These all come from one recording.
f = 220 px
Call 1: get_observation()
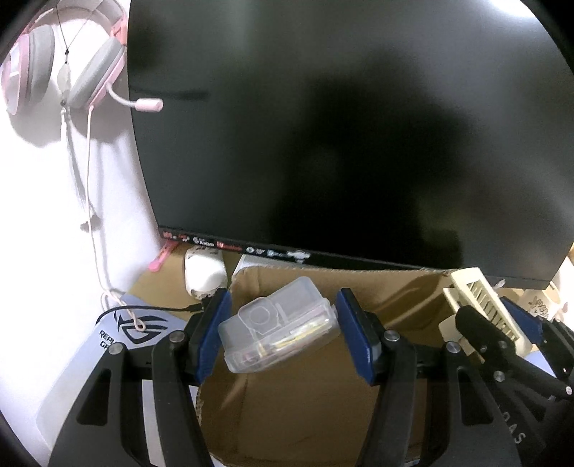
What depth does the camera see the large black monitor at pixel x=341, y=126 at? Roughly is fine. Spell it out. Fourteen centimetres
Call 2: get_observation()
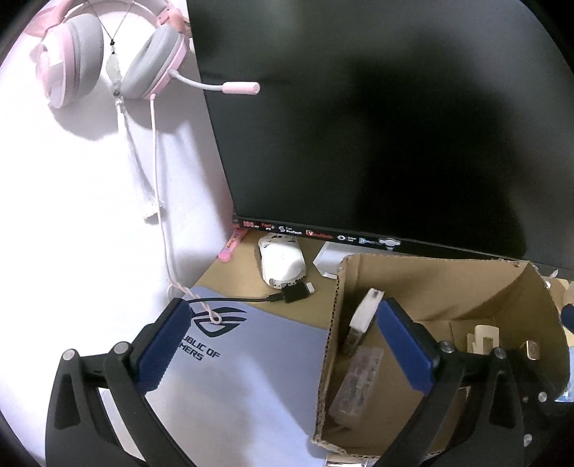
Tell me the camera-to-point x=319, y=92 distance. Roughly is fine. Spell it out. Fourteen centimetres
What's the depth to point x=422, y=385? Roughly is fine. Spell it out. Five centimetres
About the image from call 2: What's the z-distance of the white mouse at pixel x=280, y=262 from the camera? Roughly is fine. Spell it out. Thirty centimetres
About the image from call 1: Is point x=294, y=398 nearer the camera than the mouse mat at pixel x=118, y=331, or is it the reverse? Point x=294, y=398
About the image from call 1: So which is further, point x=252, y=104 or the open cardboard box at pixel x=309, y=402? The open cardboard box at pixel x=309, y=402
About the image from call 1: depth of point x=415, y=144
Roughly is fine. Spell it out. Thirteen centimetres
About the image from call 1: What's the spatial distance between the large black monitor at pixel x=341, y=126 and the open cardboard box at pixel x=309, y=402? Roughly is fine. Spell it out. Twenty-four centimetres
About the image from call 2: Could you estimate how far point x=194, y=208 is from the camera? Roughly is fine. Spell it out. Thirty-four centimetres
